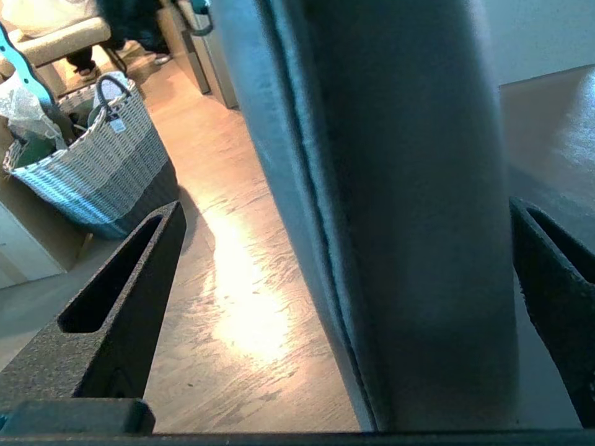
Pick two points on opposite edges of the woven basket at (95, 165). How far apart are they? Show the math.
True size ≈ 37.6 cm
Endpoints: (46, 201), (153, 124)
Size in pixels = √((153 − 46)² + (201 − 124)²) = 132 px
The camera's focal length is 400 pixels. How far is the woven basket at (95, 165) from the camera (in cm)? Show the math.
Distance = focal length × true size / size in pixels = 400 × 37.6 / 132 = 113.9 cm
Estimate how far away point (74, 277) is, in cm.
115.5
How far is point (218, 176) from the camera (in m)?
1.434
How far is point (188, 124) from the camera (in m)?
1.780
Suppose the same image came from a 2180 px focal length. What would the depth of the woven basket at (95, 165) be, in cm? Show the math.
Distance = focal length × true size / size in pixels = 2180 × 37.6 / 132 = 621.0 cm
